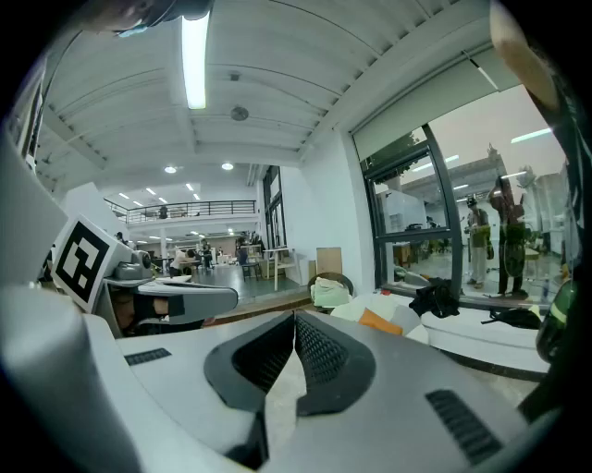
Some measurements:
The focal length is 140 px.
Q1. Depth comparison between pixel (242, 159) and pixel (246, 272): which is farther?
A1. pixel (246, 272)

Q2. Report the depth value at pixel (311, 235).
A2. around 2.58 meters

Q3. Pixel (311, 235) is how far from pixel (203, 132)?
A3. around 2.48 meters

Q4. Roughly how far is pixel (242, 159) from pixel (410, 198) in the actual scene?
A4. around 2.53 meters

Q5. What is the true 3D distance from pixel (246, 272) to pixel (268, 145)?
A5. around 3.15 meters

